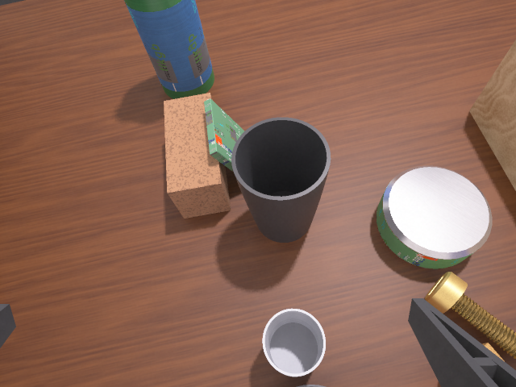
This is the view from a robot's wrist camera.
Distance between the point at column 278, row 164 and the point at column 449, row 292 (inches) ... 6 inches
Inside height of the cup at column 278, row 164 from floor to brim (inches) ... 4 inches
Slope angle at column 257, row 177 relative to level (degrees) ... 85 deg
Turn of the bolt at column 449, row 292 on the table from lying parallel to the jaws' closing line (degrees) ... 46 deg
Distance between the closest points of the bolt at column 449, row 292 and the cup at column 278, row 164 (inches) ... 4 inches
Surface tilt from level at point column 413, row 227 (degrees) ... 0 deg
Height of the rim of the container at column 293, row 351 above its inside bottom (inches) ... 2 inches
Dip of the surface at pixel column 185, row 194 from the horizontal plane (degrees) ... 90 deg
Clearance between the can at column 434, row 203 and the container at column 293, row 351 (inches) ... 4 inches
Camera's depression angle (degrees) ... 62 deg
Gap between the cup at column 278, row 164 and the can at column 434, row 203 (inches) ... 2 inches
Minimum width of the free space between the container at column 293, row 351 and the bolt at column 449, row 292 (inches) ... 3 inches
